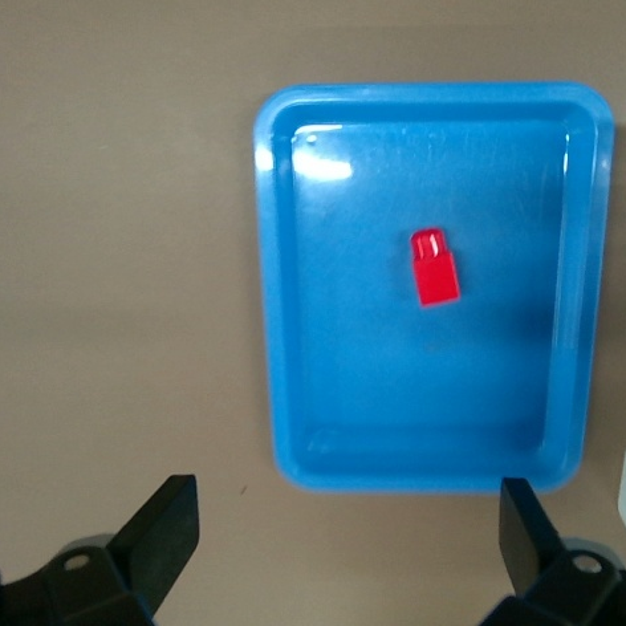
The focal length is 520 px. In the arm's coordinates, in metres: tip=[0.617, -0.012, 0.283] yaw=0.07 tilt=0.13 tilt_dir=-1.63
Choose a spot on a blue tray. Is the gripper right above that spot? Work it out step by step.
Blue tray: pixel (398, 394)
Spot straight below the gripper: (374, 315)
Error right in the image ≈ 0.020 m
Error up in the image ≈ -0.072 m
Image right, in the arm's axes = (cos(yaw), sin(yaw)) = (cos(0.07), sin(0.07)) = (0.998, 0.070)
Image up, in the arm's axes = (-sin(yaw), cos(yaw)) = (-0.070, 0.998)
Move = error right · image right + error up · image up = 0.020 · (0.998, 0.070) + (-0.072) · (-0.070, 0.998) = (0.025, -0.070) m
Target = tip + move = (0.617, -0.012) + (0.025, -0.070) = (0.642, -0.082) m
Length of the move = √(0.025² + (-0.070)²) = 0.074 m
Lined up (within 0.02 m)? 0.074 ≥ 0.02, so no
